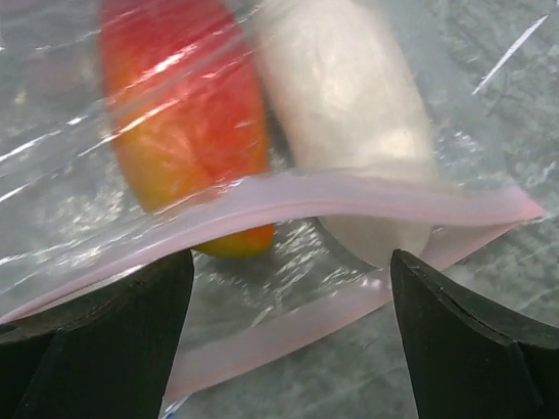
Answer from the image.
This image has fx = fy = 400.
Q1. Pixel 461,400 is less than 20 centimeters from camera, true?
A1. Yes

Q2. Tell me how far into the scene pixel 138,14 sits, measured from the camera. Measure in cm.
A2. From the viewpoint of this photo, pixel 138,14 is 16.4 centimeters away.

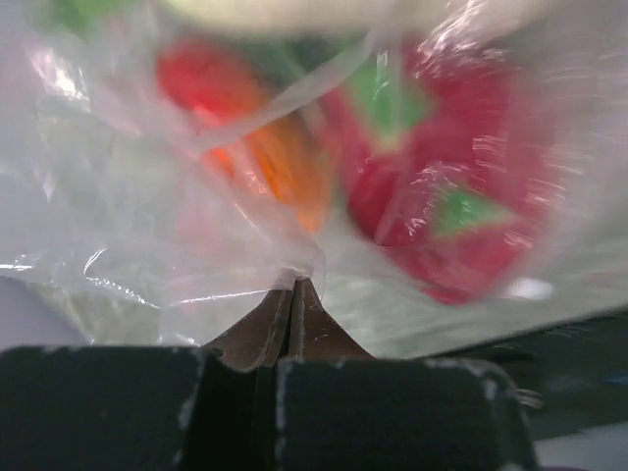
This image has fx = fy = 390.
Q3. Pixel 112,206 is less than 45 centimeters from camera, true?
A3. Yes

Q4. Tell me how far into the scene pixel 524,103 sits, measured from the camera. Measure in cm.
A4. From the viewpoint of this photo, pixel 524,103 is 19.6 centimeters away.

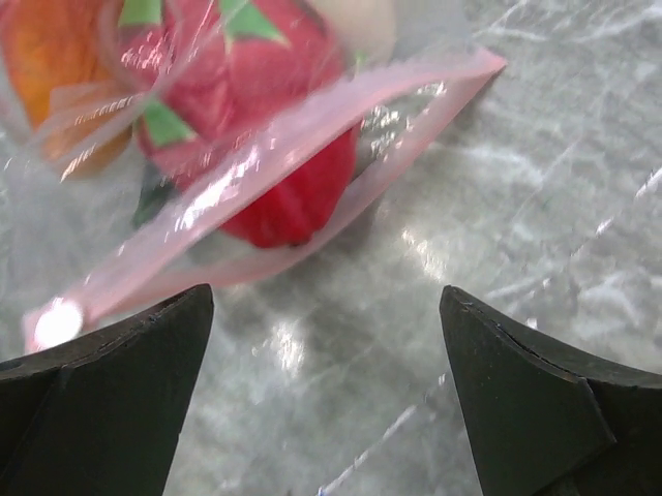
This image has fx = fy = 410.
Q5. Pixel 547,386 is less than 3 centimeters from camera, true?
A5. No

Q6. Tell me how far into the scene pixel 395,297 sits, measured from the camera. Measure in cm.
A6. From the viewpoint of this photo, pixel 395,297 is 19.8 centimeters away.

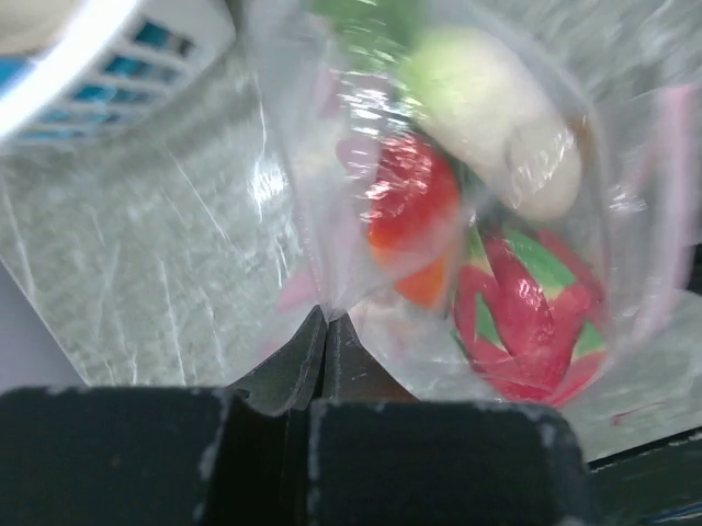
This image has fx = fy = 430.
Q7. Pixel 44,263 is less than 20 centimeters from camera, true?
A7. No

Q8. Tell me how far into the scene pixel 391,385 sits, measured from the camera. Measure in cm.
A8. From the viewpoint of this photo, pixel 391,385 is 8.3 centimeters away.

